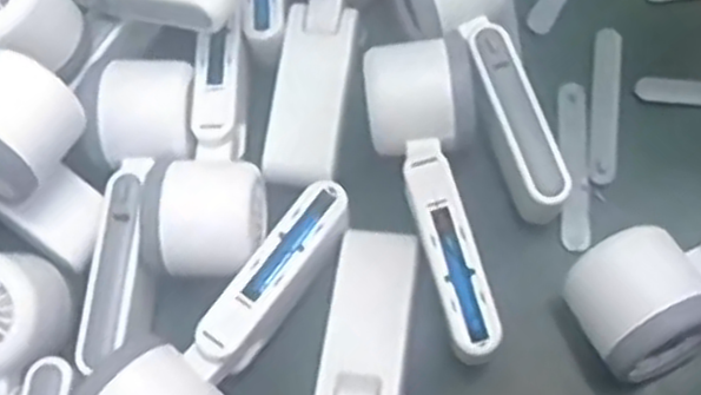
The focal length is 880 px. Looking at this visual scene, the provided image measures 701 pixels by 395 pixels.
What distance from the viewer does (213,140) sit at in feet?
1.480

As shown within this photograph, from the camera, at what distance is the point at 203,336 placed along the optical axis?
411mm

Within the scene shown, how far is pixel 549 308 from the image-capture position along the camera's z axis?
44.1 centimetres

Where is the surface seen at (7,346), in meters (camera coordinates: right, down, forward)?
(-0.158, 0.068, 0.409)

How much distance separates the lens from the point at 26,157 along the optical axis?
0.404 m

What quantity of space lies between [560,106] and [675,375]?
0.152 meters

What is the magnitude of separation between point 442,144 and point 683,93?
0.145 metres

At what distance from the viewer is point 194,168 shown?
44.3 cm

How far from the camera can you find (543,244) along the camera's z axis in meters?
0.457

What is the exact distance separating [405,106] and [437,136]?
0.87 inches

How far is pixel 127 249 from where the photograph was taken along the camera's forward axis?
432 millimetres

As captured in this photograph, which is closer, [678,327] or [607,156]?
[678,327]

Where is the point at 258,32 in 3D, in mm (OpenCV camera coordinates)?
(-50, -89, 473)

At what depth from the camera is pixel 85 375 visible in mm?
417

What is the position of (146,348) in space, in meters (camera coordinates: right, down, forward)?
(-0.098, 0.072, 0.424)

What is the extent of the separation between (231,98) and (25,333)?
0.152m

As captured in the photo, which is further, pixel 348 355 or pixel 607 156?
pixel 607 156

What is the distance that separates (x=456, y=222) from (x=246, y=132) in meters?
0.129

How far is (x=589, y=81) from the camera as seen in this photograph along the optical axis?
48.3 cm

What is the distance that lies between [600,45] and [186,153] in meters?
0.237
